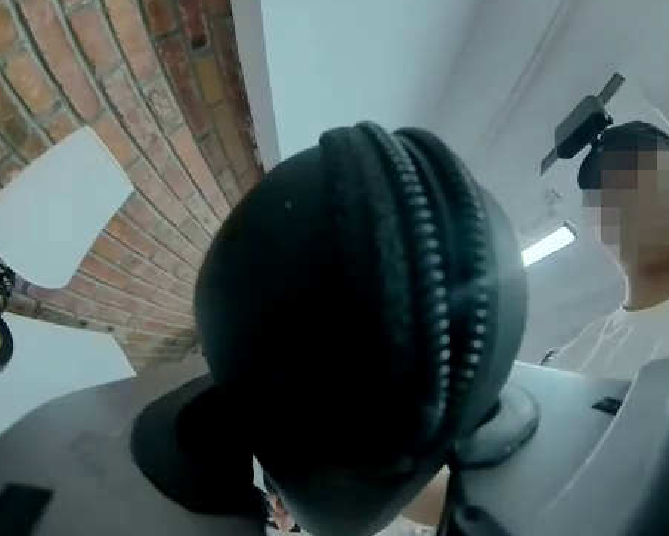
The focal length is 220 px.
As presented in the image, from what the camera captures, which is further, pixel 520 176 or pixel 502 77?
pixel 520 176

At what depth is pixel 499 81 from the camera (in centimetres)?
99.9

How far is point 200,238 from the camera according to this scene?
2.104 ft

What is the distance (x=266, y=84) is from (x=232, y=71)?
12.6 centimetres

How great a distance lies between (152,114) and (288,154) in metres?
0.323

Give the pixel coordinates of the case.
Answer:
(353,306)

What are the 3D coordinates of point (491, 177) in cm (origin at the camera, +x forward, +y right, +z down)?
(166.6, 142.2, -78.0)

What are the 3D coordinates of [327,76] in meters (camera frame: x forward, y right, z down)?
(0.410, -0.018, -0.446)

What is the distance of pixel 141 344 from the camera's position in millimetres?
669

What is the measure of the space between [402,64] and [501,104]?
1.167 m

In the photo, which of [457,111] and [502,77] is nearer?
[502,77]

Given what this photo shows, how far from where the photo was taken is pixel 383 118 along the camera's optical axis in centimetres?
81.3

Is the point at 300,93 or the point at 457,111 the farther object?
the point at 457,111

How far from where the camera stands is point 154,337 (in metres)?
0.720

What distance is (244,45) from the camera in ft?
0.895

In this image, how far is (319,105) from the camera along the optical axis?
0.472 metres

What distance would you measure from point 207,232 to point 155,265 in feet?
0.612

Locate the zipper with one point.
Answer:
(452, 291)

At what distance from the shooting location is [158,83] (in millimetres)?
258
